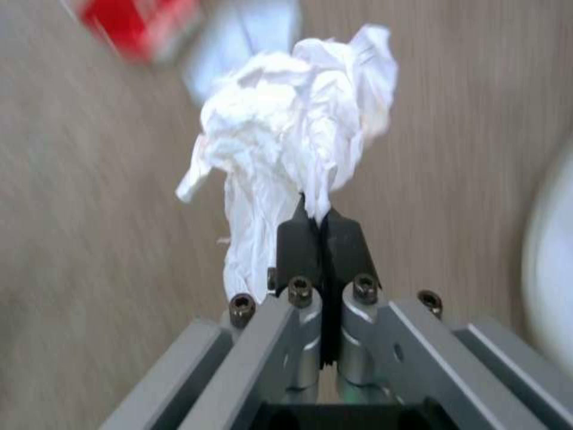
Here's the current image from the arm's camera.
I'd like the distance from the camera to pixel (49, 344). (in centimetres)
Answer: Along the camera's viewing axis, pixel (49, 344) is 32 cm out.
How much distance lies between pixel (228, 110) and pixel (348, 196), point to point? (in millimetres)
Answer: Measured point to point, pixel (228, 110) and pixel (348, 196) are 166 mm apart.
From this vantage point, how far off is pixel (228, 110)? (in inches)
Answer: Seen from the camera, pixel (228, 110) lies at a depth of 5 in.
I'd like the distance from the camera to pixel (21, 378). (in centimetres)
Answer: In camera coordinates, pixel (21, 378) has a depth of 31 cm.
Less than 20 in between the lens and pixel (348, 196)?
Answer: Yes
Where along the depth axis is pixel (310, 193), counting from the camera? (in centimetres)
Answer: The range from the camera to pixel (310, 193) is 12 cm.
